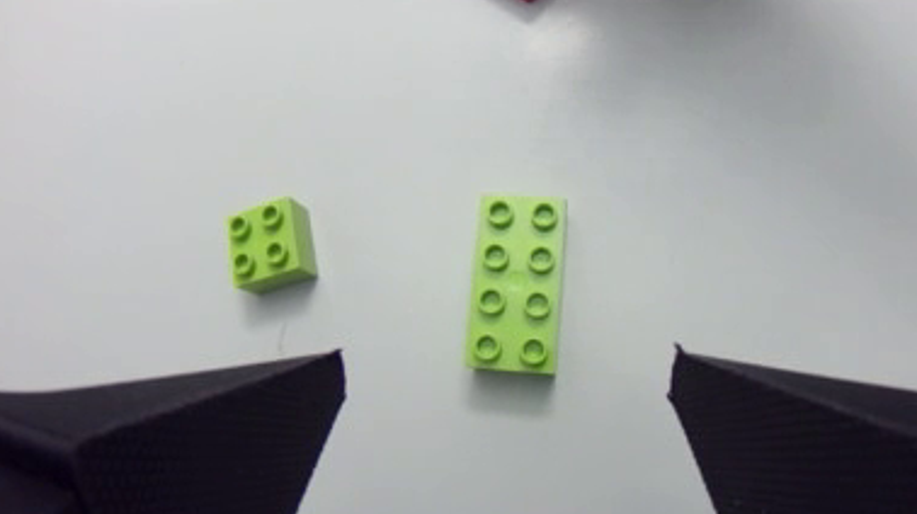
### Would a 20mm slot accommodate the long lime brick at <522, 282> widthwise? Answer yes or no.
No.

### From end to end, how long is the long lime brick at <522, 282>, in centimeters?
6.2

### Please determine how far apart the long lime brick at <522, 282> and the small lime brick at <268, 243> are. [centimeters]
10.1

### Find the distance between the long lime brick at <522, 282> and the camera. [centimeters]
19.1

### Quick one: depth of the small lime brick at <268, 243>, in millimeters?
204

